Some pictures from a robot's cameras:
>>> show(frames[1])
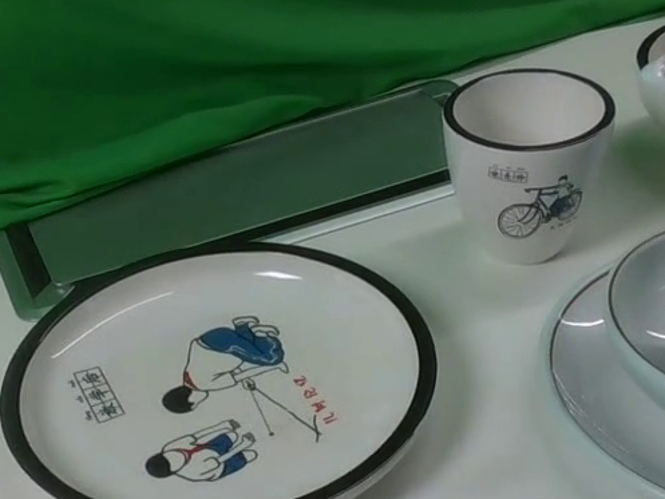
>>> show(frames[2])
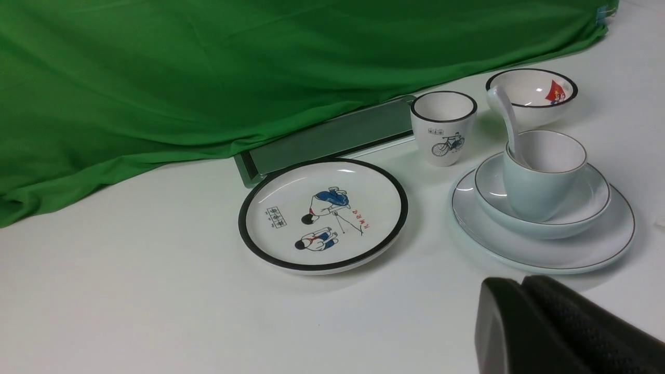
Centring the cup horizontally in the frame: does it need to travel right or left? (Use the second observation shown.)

Left.

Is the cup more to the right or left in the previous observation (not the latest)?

Right.

